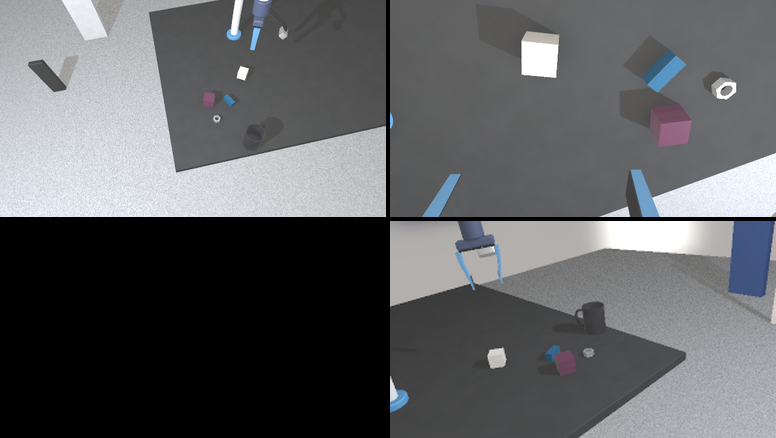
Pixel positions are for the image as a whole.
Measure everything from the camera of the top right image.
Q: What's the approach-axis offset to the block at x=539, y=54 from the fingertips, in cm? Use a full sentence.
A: Measured along the approach axis, the fingertips are short of the block at x=539, y=54 by 22.1 cm.
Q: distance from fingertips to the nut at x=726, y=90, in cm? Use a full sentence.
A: The nut at x=726, y=90 sits 40.3 cm from the gripper's fingertips.
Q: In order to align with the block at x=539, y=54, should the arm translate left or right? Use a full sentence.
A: To reach the block at x=539, y=54, the hand has to go left.
